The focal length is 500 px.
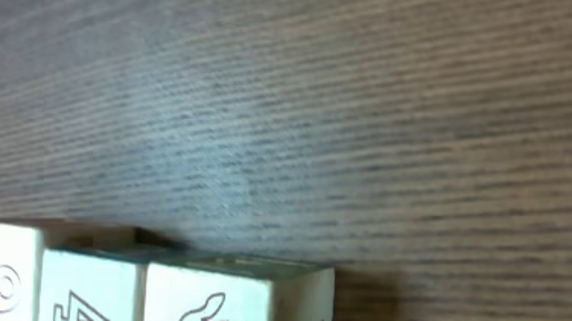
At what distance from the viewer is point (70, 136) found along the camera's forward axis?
0.157m

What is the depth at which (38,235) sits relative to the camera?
0.117 meters

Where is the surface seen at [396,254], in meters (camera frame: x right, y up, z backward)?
(0.024, -0.021, -0.106)

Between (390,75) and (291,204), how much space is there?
0.038m

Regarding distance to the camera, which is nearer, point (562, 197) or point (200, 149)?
point (562, 197)

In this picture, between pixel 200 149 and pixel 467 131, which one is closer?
pixel 467 131

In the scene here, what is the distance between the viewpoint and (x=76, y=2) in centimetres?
16.2

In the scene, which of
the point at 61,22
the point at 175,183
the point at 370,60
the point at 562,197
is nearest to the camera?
the point at 562,197

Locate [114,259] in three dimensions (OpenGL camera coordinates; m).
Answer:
(-0.036, -0.021, -0.107)

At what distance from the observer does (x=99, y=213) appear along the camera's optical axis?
0.148 m

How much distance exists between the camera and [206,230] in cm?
13.0

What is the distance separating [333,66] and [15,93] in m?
0.113

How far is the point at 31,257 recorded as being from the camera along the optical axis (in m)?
0.116

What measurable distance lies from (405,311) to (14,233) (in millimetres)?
91

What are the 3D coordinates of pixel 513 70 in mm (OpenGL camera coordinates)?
(47, 18, -99)

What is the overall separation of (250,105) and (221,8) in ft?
0.093

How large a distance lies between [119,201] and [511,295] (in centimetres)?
10.7

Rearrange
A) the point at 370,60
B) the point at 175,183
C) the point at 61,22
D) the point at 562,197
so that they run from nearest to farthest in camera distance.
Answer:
the point at 562,197 < the point at 370,60 < the point at 175,183 < the point at 61,22

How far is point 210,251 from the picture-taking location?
0.129 meters

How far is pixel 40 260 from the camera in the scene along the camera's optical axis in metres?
0.116

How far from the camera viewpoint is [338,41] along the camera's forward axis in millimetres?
118
